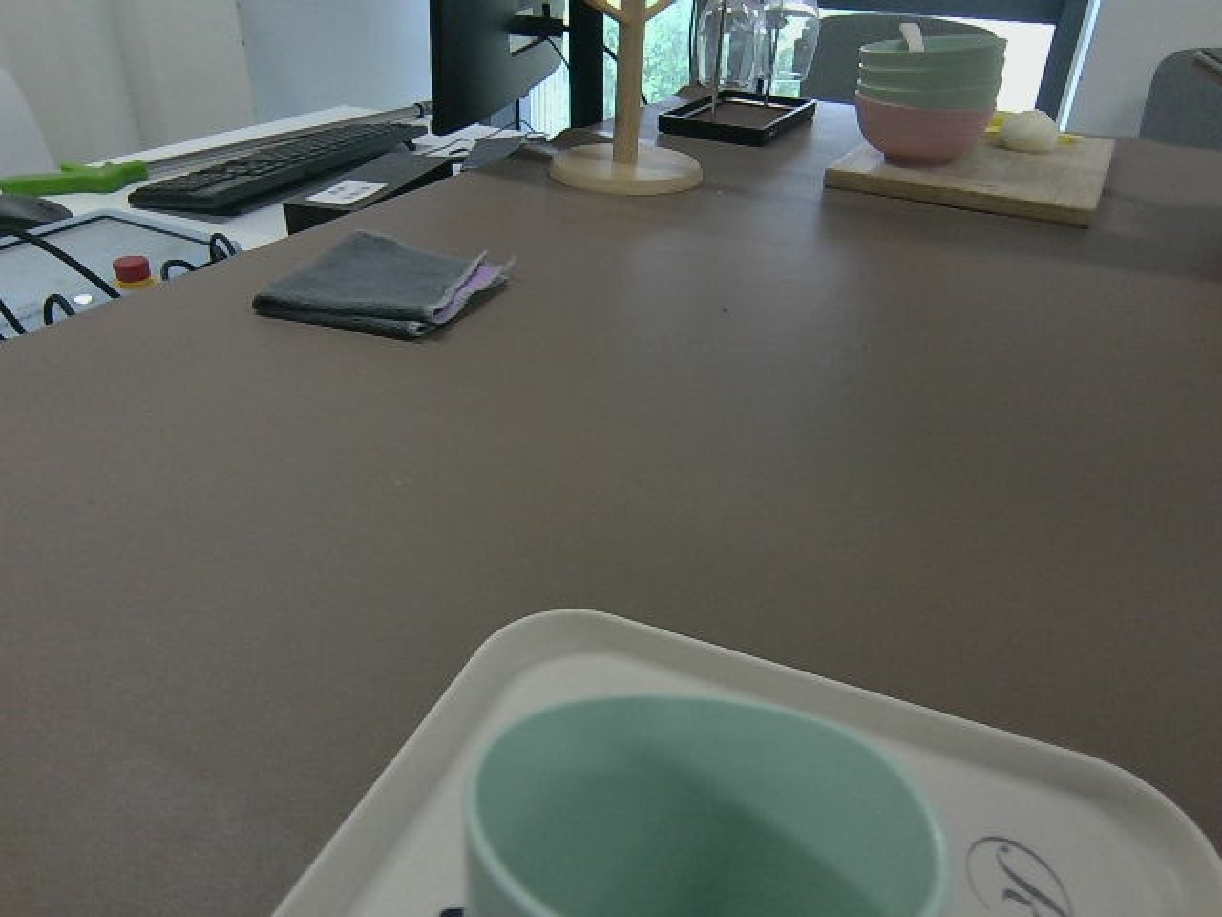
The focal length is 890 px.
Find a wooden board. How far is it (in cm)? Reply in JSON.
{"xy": [1054, 186], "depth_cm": 79.7}
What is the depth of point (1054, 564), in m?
0.354
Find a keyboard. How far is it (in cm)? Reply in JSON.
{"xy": [235, 186], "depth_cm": 102.3}
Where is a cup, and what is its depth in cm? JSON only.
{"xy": [634, 807], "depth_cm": 17.0}
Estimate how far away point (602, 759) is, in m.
0.167
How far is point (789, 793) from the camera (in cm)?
16.2
